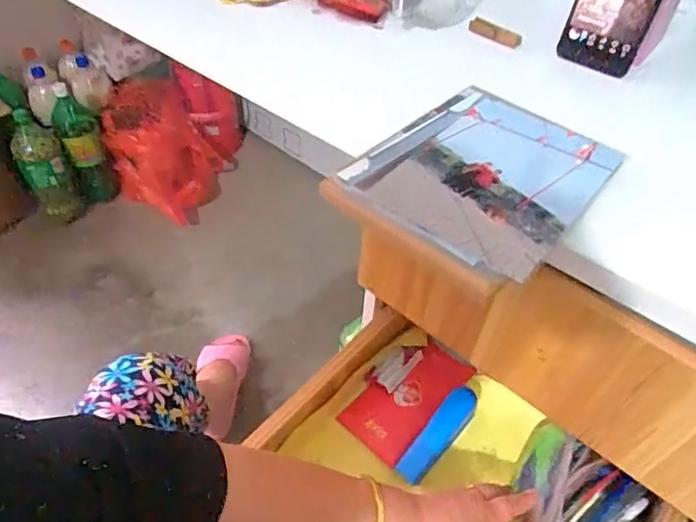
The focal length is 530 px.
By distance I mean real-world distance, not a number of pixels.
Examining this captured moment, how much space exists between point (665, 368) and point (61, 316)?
1.249 m

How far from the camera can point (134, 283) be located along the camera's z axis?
1.306m

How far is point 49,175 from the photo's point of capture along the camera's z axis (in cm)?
128.6

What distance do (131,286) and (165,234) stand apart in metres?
0.224

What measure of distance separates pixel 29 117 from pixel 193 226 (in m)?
0.462

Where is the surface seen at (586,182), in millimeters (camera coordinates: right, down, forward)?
(181, -60, 405)

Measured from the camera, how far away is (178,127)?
1.386 metres

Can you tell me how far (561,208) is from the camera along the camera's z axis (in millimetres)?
387

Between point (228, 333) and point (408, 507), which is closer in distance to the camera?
point (408, 507)

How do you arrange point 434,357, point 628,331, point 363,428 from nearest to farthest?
point 628,331 → point 363,428 → point 434,357

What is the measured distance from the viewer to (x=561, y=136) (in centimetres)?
44.7

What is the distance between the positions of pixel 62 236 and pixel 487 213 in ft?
4.409

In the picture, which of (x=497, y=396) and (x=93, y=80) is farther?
(x=93, y=80)

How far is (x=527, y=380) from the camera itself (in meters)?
0.492

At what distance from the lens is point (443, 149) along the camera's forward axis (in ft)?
1.434

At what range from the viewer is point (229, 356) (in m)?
1.116

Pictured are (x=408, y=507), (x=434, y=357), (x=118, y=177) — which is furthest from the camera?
(x=118, y=177)

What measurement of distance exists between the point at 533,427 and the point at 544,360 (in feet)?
0.636

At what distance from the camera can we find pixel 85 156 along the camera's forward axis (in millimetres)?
1337

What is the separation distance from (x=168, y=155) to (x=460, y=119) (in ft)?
3.624

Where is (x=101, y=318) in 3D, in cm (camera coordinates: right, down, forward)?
(-57.5, 13.3, 124.1)

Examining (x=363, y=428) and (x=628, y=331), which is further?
(x=363, y=428)

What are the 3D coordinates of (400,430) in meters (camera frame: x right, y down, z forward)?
(0.060, 0.191, 0.603)
